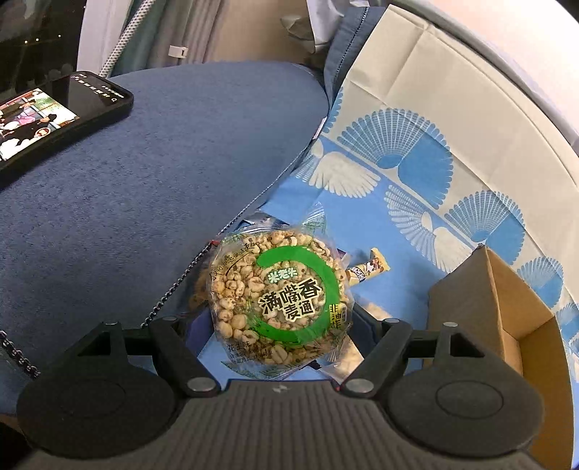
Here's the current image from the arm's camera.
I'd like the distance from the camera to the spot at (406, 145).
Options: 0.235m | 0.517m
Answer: 0.517m
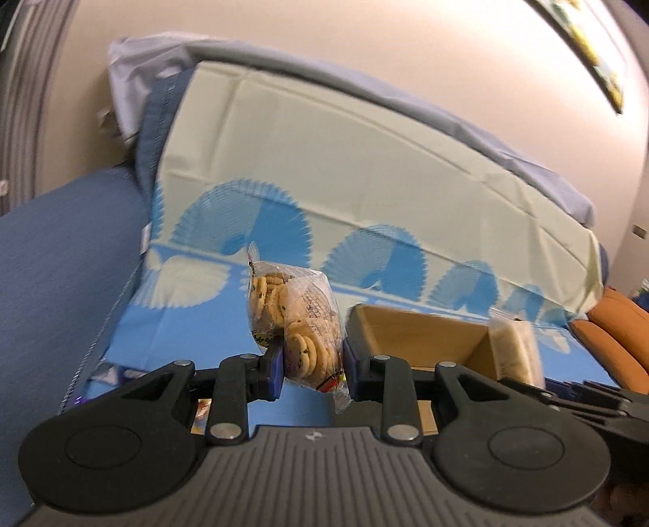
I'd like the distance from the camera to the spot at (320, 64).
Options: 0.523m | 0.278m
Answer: 0.523m
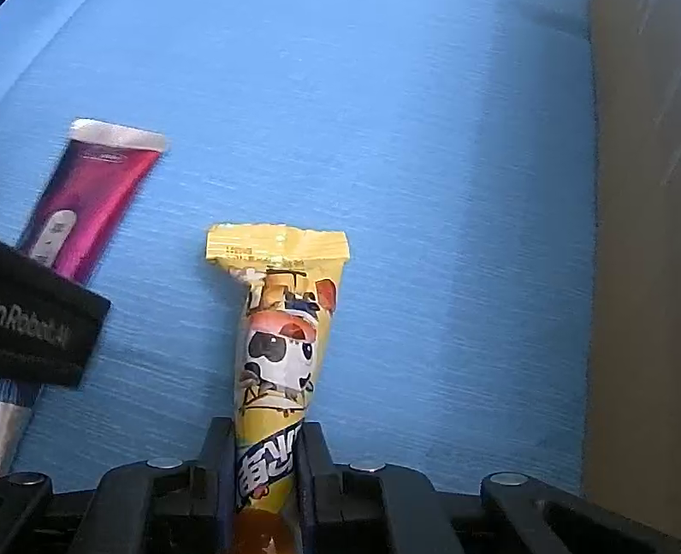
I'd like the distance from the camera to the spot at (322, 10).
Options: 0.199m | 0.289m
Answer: 0.289m
